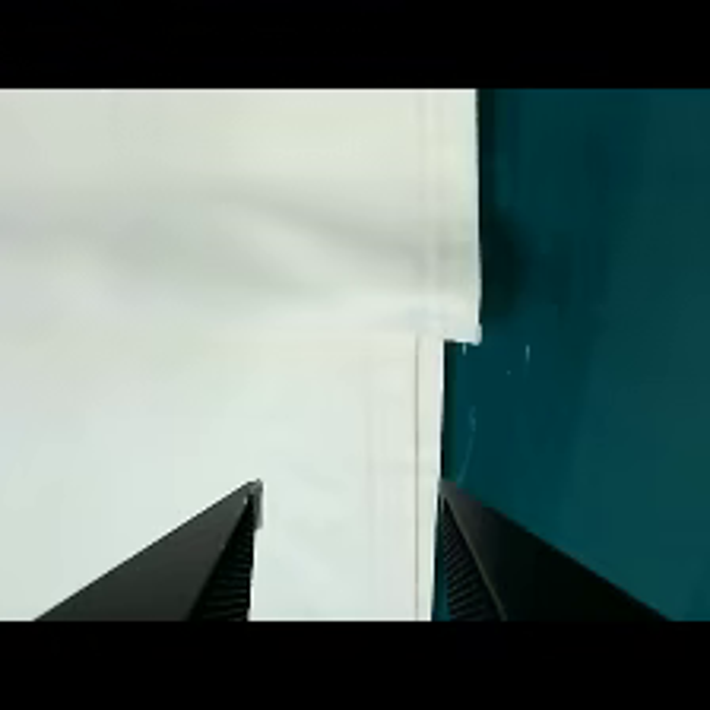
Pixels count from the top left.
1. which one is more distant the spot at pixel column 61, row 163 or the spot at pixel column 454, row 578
The spot at pixel column 61, row 163
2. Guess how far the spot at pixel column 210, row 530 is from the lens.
5.4 in
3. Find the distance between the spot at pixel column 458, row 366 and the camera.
11.6 in
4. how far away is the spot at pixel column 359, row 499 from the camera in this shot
12.8 in
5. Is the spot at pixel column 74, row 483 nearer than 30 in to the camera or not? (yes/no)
Yes
